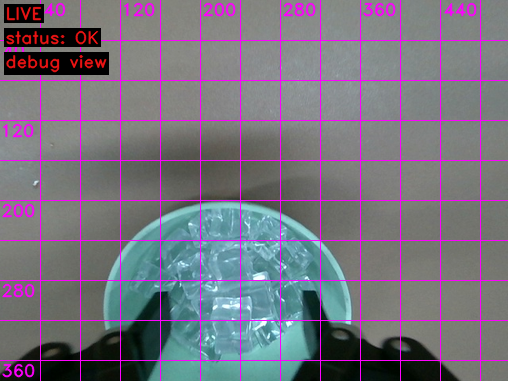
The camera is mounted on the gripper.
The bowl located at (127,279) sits 6.4 centimeters from the gripper's fingertips.
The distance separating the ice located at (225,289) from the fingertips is 3.0 centimeters.
